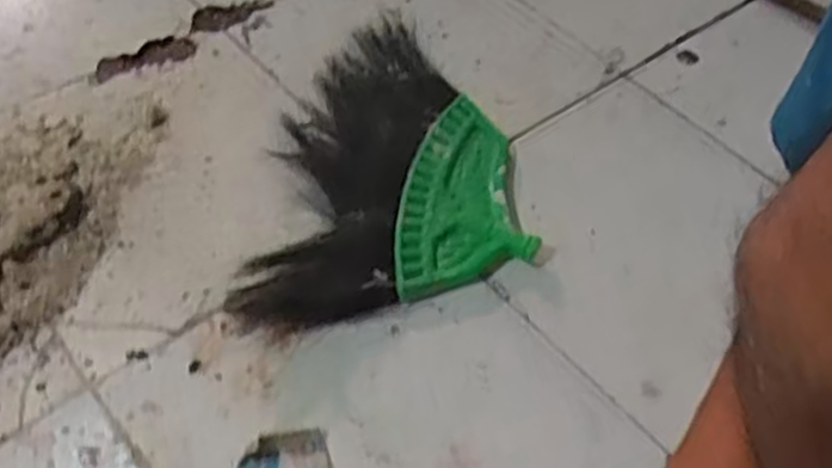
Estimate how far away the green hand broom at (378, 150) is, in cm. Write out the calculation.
Edge pixels: (224, 306), (513, 210)
Real span ≈ 27.1 cm
Span in pixels = √((513 - 224)² + (306 - 210)²) = 305 px
Focal length ≈ 900 px
Depth = focal length × real span / span in pixels = 900 × 27.1 / 305 = 80.0 cm
